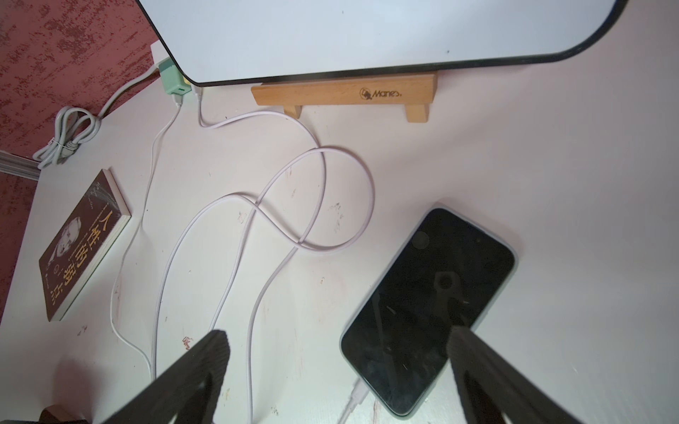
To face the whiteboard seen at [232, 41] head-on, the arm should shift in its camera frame up.
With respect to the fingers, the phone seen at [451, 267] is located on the right.
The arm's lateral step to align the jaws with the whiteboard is 11 cm to the left.
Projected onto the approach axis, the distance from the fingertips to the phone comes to 9 cm.
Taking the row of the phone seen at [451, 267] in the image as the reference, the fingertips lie below it.
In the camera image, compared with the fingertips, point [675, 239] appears higher.
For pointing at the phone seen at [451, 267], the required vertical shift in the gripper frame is down.
